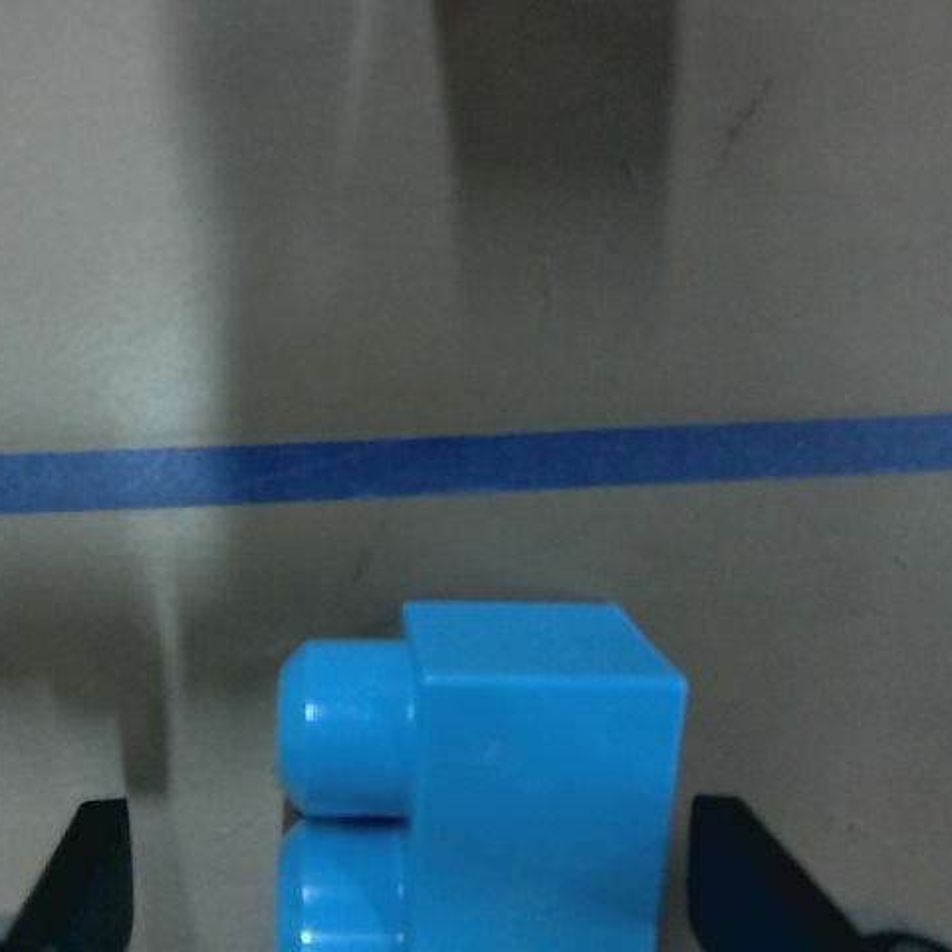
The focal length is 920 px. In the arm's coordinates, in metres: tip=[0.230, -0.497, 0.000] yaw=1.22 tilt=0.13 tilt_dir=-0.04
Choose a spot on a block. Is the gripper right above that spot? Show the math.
Block: at (496, 794)
Where the gripper would land: (413, 808)
Offset right in the image ≈ 0.008 m
Offset up in the image ≈ 0.022 m
Image right, in the arm's axes = (cos(yaw), sin(yaw)) = (cos(1.22), sin(1.22)) = (0.344, 0.939)
Image up, in the arm's axes = (-sin(yaw), cos(yaw)) = (-0.939, 0.344)
Move = offset right × image right + offset up × image up = 0.008 × (0.344, 0.939) + 0.022 × (-0.939, 0.344) = (-0.018, 0.015) m
New position = tip + move = (0.230, -0.497) + (-0.018, 0.015) = (0.212, -0.482) m
Distance to move = √((-0.018)² + 0.015²) = 0.023 m
Lined up (within 0.02 m)? 0.023 ≥ 0.02, so no
